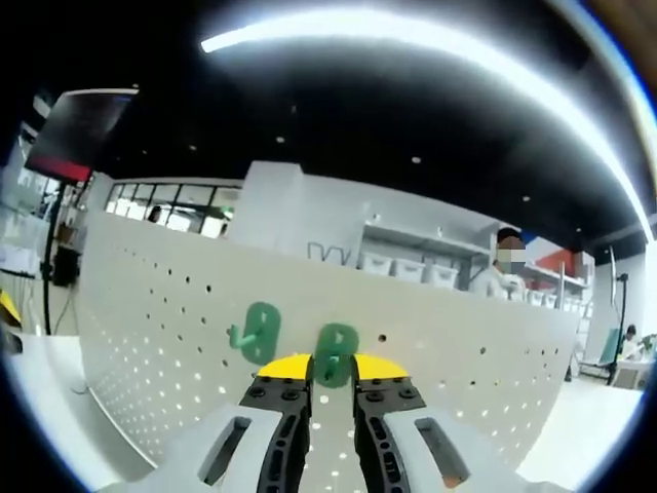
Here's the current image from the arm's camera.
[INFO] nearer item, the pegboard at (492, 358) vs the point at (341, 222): pegboard at (492, 358)
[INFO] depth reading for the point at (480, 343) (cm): 12
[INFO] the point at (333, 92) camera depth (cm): 159
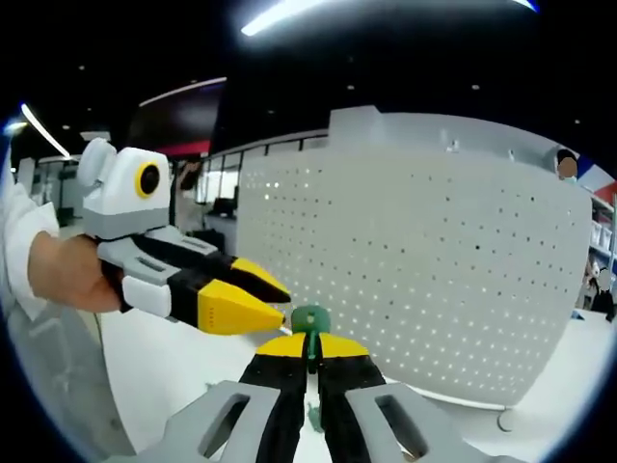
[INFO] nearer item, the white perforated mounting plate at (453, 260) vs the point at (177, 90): white perforated mounting plate at (453, 260)
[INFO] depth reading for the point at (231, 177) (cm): 479
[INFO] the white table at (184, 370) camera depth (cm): 24
